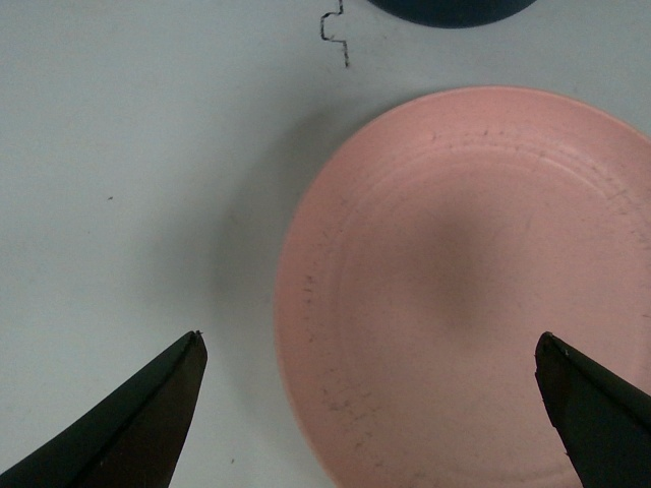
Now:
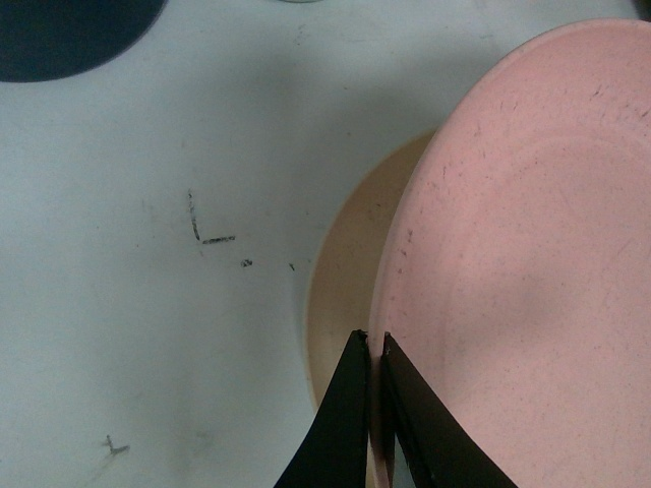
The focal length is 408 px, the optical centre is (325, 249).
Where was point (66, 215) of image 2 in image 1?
[490, 138]
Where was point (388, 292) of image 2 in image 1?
moved
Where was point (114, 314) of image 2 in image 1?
[533, 224]
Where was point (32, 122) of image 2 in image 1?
[456, 62]
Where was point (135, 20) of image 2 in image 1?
out of view
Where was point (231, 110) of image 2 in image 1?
[616, 65]
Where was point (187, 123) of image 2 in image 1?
[580, 74]
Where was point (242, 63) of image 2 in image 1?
[623, 26]
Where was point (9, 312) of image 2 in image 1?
[451, 210]
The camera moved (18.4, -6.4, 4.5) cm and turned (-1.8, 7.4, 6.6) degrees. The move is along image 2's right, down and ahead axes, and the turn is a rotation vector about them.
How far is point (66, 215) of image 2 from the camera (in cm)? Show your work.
In image 1: (490, 138)
Lens distortion: small
Without the rotation = (490, 138) rotated by (1.8, -7.4, -6.6) degrees = (419, 114)
Disparity in x = 419 - 66 = 353 px
Pixels from centre = 419 - 325 = 94 px
Depth = (focal length × move right - pixels from centre × move ahead) / disparity = (408 × 18.4 - 94 × 4.5) / 353 = (7507.2 - 423) / 353 = 7084.2 / 353 = 20.1 cm
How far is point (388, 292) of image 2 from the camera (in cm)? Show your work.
In image 1: it moved, so can't triangulate
Depth ≈ 10.0 cm
